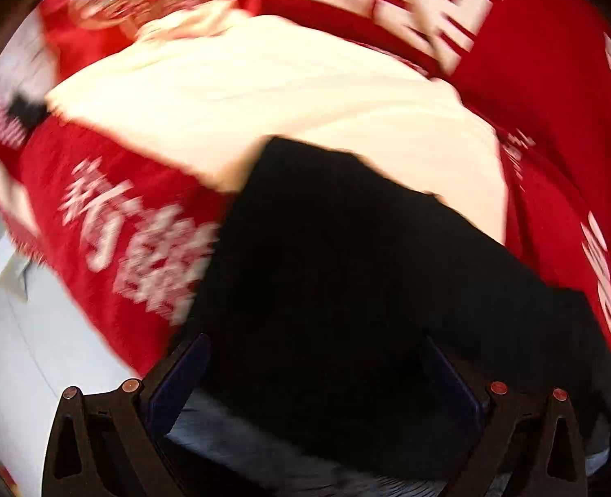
Pixel 324,247 sits 0.14m from the camera.
Of pixel 351,420 and pixel 359,260, the one in front from the camera's view is pixel 351,420.
The distance between the lens and pixel 383,92 is 0.24m.
Between pixel 186,440 and pixel 207,131, the more distant from the lens is pixel 207,131.
In camera coordinates, pixel 342,78 has a depth of 0.24m.
Pixel 359,260 and pixel 383,92 are 0.22m apart.
